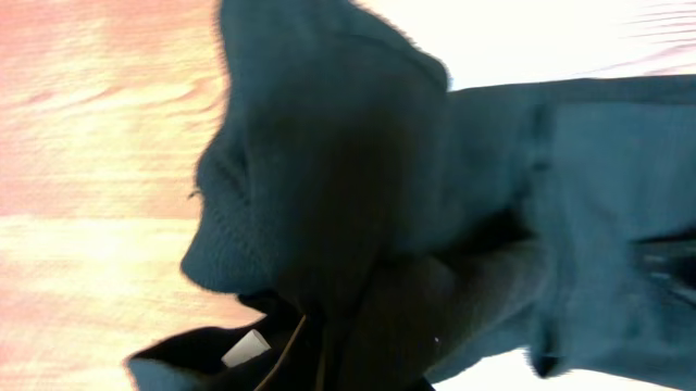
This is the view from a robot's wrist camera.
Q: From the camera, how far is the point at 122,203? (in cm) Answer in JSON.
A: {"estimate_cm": 33.2}
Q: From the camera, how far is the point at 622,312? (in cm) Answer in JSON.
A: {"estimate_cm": 23.8}
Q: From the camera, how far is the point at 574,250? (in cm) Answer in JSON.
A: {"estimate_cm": 22.7}
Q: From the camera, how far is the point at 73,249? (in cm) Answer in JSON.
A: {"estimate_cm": 35.0}
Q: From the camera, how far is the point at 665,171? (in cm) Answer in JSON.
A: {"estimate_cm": 22.2}
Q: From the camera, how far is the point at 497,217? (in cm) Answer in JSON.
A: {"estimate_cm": 23.5}
